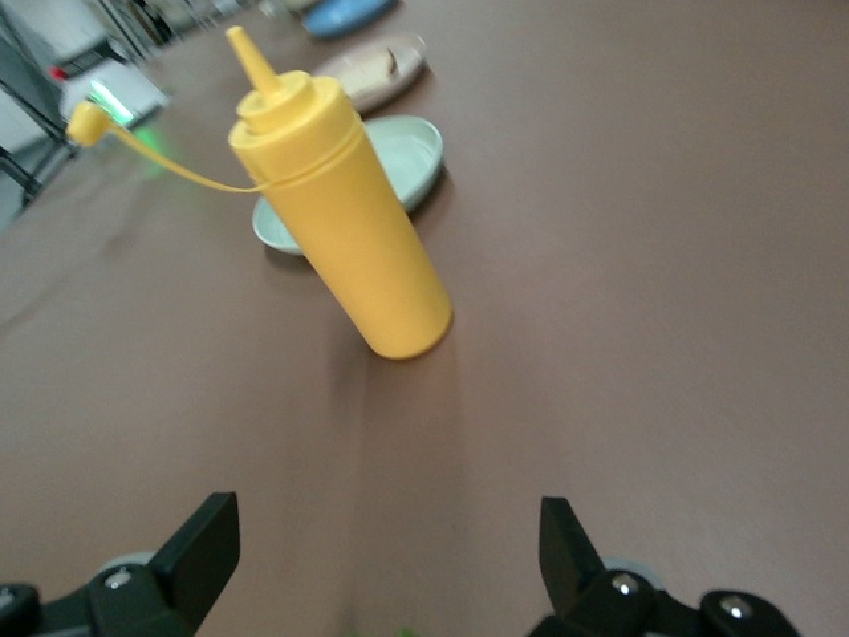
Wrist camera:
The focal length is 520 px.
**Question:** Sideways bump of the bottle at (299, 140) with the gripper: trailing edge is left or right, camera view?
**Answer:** right

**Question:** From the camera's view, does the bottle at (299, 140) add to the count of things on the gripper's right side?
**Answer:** no

